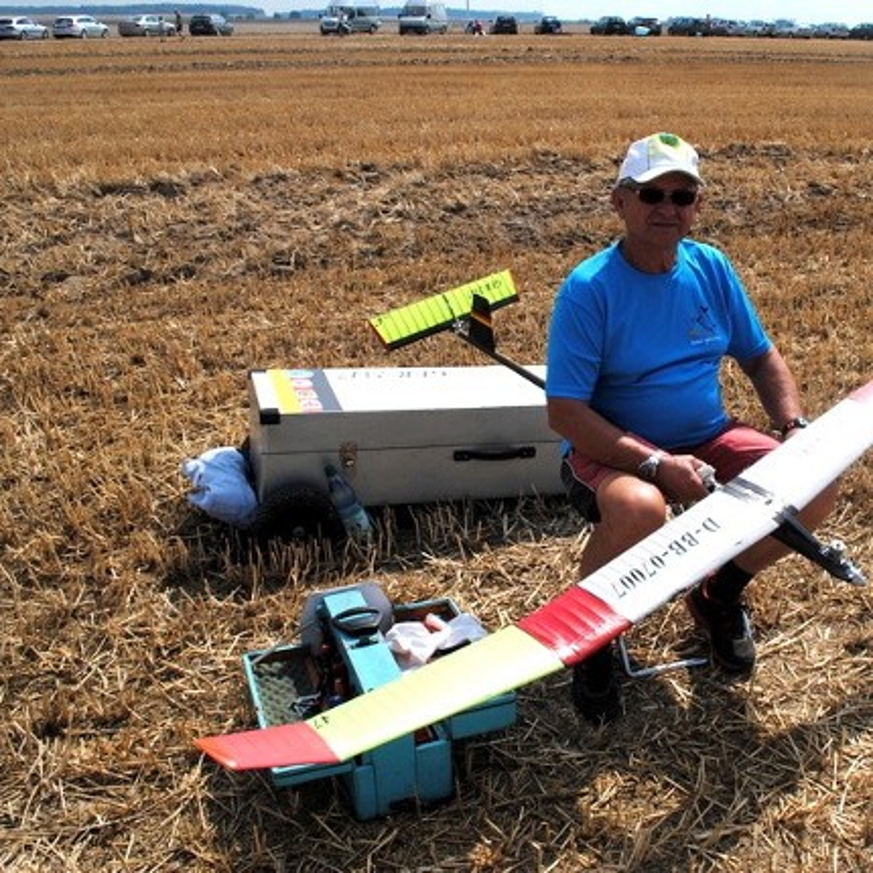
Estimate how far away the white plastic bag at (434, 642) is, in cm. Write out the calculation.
Edges: (392, 654), (474, 615)
True span: about 30.5 cm
Span in pixels = sqrt((474 - 392)^2 + (654 - 615)^2) = 91 px
Focal length: about 1040 px
Depth = focal length * true span / span in pixels = 1040 * 30.5 / 91 = 348.6 cm
